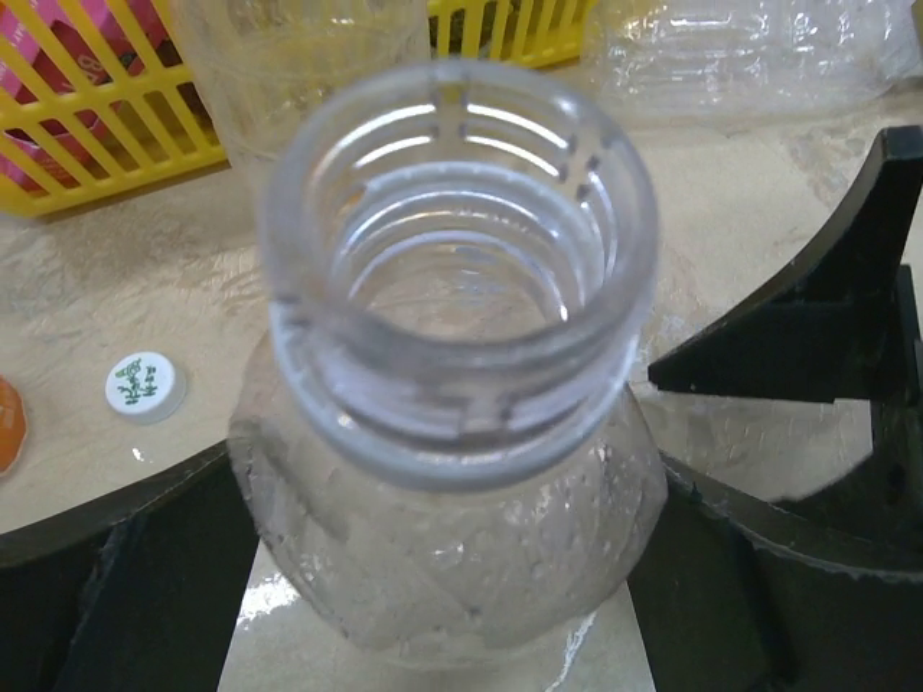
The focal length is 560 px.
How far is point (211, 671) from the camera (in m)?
0.11
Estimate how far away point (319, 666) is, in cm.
20.3
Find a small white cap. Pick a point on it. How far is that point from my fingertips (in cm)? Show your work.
Where the fingertips would meet: pixel (439, 443), depth ≈ 14.8 cm
Small white cap: pixel (146, 388), depth ≈ 23.7 cm
Ahead = object depth - fingertip depth = 23.7 - 14.8 = 8.9 cm
Right of the fingertips ≈ -13.0 cm
Down from the fingertips ≈ -0.8 cm
Distance = √(ahead² + right² + down²) = √(8.9² + (-13.0)² + (-0.8)²) = 15.8 cm
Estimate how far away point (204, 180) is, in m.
0.30
